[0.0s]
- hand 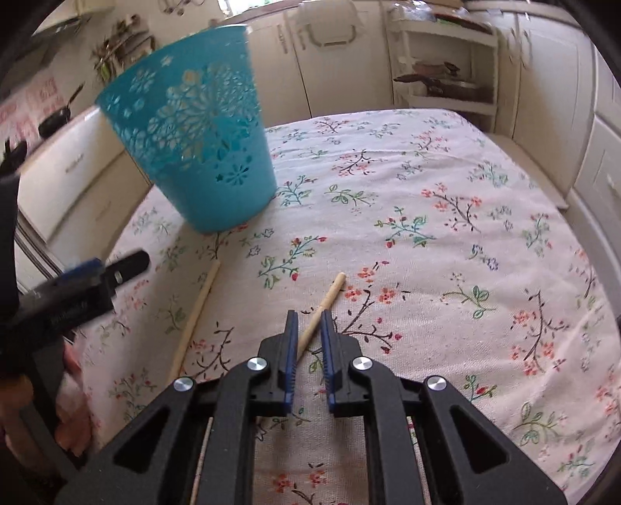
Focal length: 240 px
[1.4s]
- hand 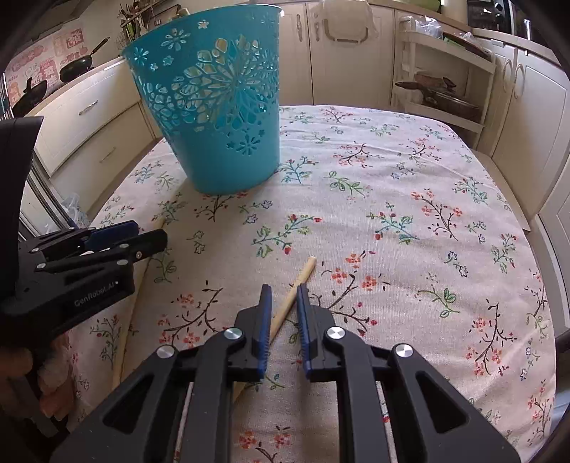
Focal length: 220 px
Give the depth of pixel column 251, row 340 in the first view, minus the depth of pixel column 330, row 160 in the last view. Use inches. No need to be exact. -3 in
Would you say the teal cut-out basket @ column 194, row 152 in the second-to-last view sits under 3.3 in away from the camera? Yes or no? no
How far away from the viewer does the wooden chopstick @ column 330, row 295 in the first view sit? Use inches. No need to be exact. roughly 5 in
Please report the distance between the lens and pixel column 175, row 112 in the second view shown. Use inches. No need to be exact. roughly 5 in
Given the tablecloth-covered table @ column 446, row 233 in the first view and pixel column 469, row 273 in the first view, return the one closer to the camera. pixel column 469, row 273 in the first view
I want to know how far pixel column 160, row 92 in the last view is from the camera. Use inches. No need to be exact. roughly 4 in
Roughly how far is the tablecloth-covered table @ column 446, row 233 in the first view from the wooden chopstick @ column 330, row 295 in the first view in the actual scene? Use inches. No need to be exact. roughly 4 in
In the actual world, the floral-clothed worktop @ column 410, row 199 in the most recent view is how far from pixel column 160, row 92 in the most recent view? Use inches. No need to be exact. roughly 8 in
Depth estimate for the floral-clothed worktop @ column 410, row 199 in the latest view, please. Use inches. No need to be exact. roughly 7 in
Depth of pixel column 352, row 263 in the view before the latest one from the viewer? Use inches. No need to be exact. roughly 6 in
